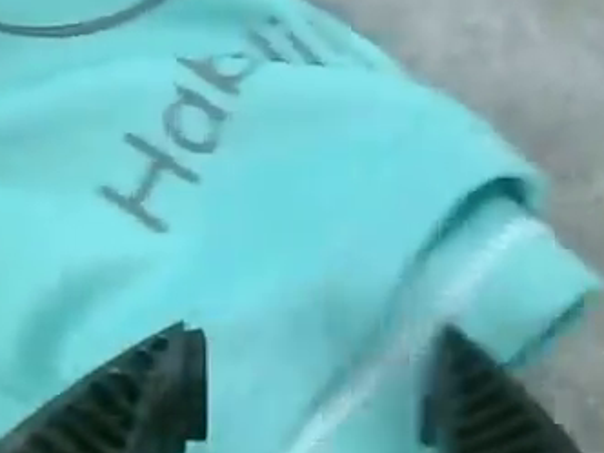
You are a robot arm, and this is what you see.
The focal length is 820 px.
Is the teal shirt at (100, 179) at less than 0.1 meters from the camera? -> No
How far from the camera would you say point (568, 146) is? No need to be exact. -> That's 0.20 meters.
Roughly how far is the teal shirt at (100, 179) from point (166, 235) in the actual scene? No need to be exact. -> It comes to 0.02 meters.
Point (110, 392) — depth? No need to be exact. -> 0.11 meters or so.
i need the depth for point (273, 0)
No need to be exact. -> Roughly 0.18 meters from the viewpoint.
